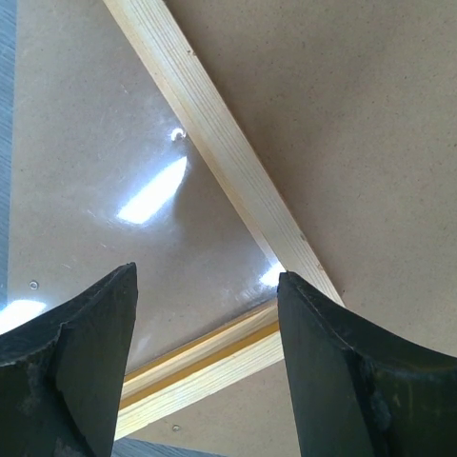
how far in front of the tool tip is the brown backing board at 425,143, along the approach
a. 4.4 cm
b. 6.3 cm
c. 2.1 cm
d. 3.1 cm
b

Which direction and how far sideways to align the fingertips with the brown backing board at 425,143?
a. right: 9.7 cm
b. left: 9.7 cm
a

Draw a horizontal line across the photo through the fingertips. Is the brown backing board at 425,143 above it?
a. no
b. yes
b

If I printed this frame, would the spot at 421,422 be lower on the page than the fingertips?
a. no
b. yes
b

